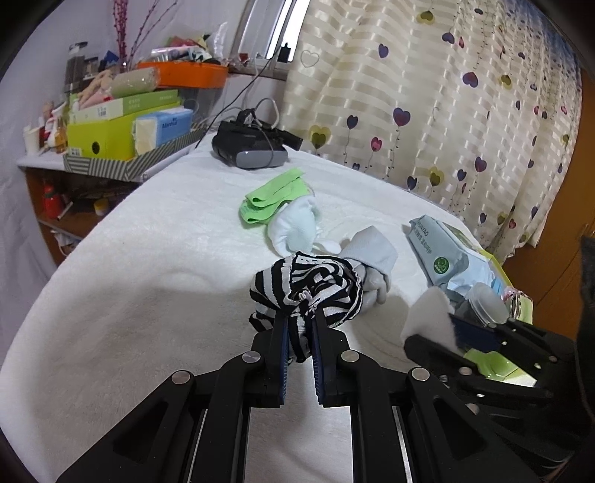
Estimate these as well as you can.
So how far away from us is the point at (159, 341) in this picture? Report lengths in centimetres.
The point at (159, 341) sits about 13.6 cm away.
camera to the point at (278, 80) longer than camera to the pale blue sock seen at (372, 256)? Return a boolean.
true
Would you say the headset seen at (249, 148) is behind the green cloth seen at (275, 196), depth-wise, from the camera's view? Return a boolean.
true
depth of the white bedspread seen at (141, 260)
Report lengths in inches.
Around 7.1 in.
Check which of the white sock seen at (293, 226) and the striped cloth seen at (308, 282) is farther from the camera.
The white sock is further away.
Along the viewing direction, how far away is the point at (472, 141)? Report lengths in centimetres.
About 57.0 cm from the camera.
